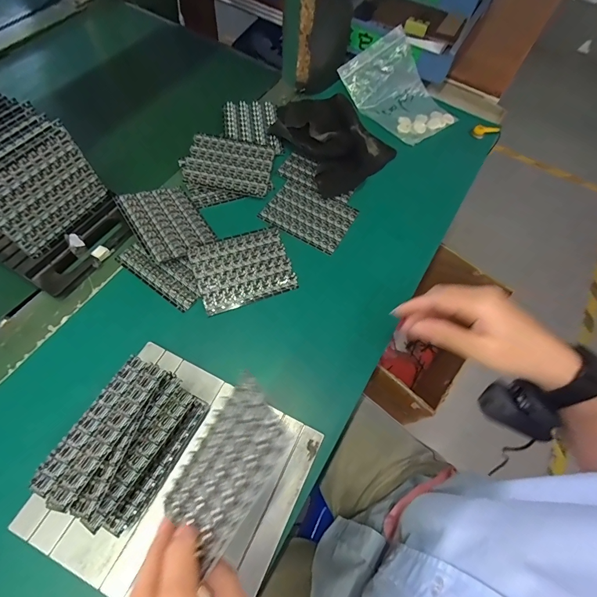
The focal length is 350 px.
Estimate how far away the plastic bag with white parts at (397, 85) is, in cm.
55.1
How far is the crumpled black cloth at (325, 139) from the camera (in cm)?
50.9
